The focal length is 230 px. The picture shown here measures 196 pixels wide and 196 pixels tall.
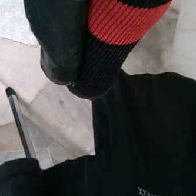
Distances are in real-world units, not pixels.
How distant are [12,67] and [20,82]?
0.056m

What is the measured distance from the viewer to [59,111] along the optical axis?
2.643ft

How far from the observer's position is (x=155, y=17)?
0.232ft

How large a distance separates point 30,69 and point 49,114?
0.179 meters

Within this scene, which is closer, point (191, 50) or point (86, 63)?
point (86, 63)

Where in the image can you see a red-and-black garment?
(121, 6)

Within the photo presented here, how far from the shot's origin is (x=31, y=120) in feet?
2.688

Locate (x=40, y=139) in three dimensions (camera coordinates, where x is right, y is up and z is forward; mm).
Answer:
(-214, -154, 862)

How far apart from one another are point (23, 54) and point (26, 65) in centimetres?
3.7

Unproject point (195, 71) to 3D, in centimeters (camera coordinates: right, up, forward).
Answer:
(29.5, 8.1, 75.3)

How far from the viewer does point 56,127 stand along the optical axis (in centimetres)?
83.8

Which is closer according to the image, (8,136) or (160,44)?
(160,44)

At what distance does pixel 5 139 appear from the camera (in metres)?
0.862

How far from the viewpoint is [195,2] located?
65.0cm

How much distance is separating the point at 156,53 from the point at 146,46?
3.9 cm

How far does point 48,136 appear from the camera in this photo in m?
0.857

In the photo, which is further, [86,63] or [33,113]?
[33,113]

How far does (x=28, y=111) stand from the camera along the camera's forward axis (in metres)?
0.801
